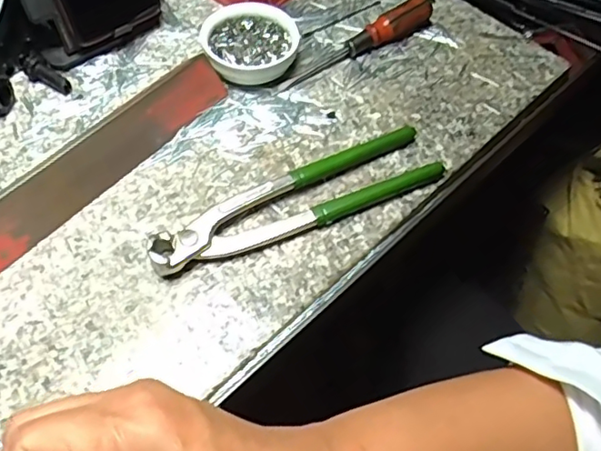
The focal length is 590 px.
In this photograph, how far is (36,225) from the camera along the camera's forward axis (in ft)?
1.194

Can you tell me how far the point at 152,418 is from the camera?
19.4cm

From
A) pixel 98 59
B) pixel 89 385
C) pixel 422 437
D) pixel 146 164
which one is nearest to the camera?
pixel 422 437

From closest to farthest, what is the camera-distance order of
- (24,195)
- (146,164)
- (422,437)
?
(422,437), (24,195), (146,164)

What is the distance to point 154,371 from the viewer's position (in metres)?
0.327

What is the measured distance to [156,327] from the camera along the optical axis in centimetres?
34.1

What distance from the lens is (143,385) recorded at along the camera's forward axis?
20.7 cm

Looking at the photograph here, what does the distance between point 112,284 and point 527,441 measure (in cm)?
23.6

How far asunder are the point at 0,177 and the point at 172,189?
11.6 centimetres

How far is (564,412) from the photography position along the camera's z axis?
0.856 feet

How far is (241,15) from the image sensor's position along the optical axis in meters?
0.459

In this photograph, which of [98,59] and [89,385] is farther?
[98,59]

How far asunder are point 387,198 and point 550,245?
0.386 metres

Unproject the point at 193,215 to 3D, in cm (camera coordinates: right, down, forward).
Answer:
(-7.0, -0.7, 38.3)

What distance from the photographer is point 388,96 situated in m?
0.450

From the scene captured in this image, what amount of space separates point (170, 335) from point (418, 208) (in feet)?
0.596

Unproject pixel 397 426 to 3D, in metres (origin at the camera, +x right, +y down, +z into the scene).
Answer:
(0.038, 0.079, 0.238)

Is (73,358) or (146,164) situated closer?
(73,358)

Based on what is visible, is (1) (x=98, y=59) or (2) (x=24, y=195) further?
(1) (x=98, y=59)

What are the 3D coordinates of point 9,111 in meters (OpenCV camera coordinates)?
(-0.212, -0.083, 0.420)

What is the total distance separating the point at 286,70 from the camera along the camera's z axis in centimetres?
44.6

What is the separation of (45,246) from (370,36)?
0.950ft

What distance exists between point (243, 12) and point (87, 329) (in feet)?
0.882
